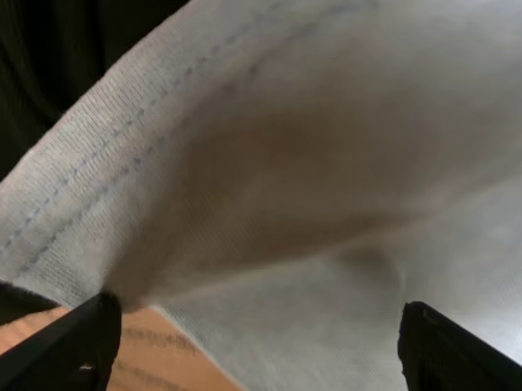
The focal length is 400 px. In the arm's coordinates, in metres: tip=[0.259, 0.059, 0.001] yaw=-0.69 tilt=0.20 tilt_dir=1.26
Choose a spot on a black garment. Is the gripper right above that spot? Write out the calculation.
Black garment: at (3, 32)
Where the gripper would land: (261, 300)
Offset right in the picture ~ -0.051 m
Offset up in the picture ~ 0.064 m
Picture right, in the arm's axes = (cos(yaw), sin(yaw)) = (cos(-0.69), sin(-0.69)) = (0.771, -0.637)
Picture up, in the arm's axes = (-sin(yaw), cos(yaw)) = (0.637, 0.771)
Move = offset right * picture right + offset up * picture up = -0.051 * (0.771, -0.637) + 0.064 * (0.637, 0.771) = (0.001, 0.082) m
New position = tip + move = (0.259, 0.059) + (0.001, 0.082) = (0.260, 0.141) m
Length of the move = sqrt(0.001**2 + 0.082**2) = 0.082 m
Lined up (within 0.02 m)? 0.082 >= 0.02, so no
